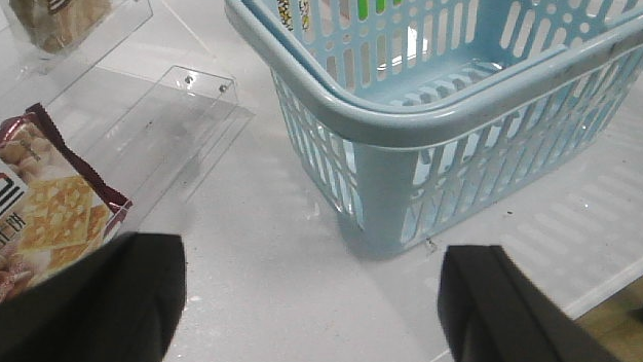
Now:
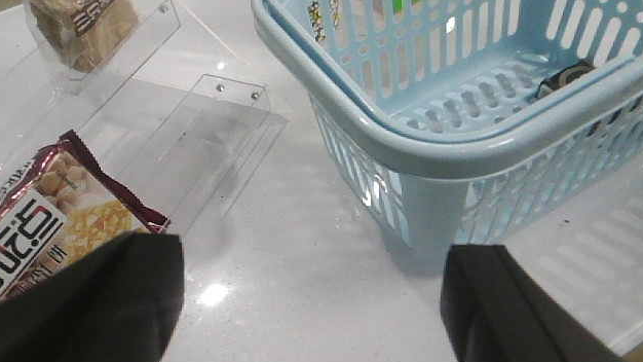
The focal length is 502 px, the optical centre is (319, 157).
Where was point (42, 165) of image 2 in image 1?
[7, 133]
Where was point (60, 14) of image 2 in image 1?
out of view
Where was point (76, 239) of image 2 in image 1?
[36, 209]
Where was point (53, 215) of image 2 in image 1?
[15, 183]
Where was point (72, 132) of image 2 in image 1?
[39, 105]
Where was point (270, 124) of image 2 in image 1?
[236, 117]
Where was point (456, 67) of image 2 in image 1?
[416, 70]
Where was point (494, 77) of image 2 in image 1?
[451, 82]
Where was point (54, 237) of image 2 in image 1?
[14, 205]
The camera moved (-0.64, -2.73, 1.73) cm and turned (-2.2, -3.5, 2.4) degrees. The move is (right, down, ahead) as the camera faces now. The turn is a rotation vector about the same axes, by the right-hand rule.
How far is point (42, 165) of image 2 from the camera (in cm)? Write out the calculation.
Match in image 1: (7, 133)
Lens distortion: small
Corrected for the turn = (7, 133) rotated by (2.2, 3.5, -2.4) degrees = (46, 127)
Parallax in y = 127 - 165 = -38 px
Pixels from centre = 127 - 157 = -30 px
Depth = (focal length * move down - pixels from centre * move ahead) / parallax = (502 * (-2.73) - (-30) * 1.73) / (-38) = (-1370.46 - (-51.9)) / (-38) = -1318.56 / (-38) = 34.7 cm
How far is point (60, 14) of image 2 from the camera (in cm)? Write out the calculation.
Match in image 1: out of view, so can't triangulate
Estimated depth ≈ 39.8 cm
